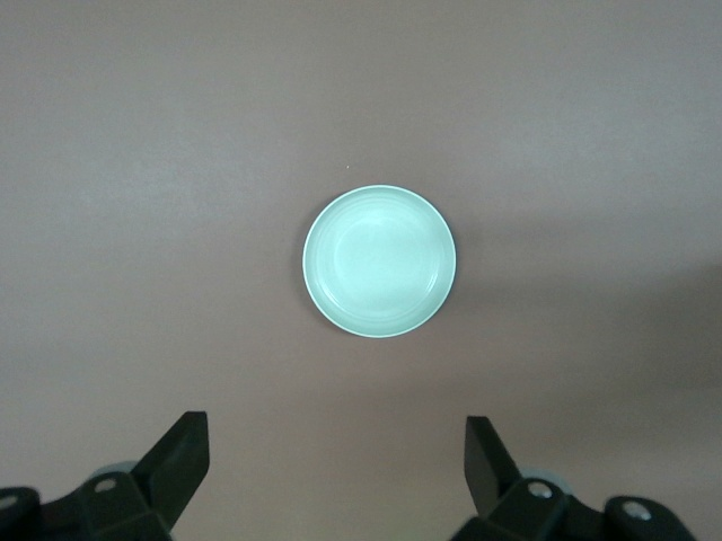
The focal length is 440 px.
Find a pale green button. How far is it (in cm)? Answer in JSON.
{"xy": [379, 254], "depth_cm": 53.0}
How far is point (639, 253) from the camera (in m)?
0.527
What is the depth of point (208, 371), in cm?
55.3
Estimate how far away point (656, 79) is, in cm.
49.7
